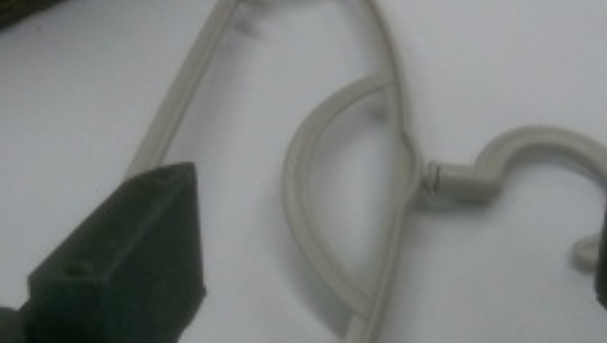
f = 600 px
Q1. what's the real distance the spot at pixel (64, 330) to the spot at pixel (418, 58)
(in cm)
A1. Straight line: 24.5cm.

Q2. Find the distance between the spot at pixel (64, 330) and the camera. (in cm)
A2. I'd estimate 7.1cm.

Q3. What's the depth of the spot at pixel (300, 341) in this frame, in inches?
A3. The depth is 7.8in.

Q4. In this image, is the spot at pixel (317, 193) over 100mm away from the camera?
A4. yes

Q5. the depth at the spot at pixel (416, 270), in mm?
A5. Roughly 210mm.

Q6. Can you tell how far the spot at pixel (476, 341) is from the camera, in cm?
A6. About 19.0cm.

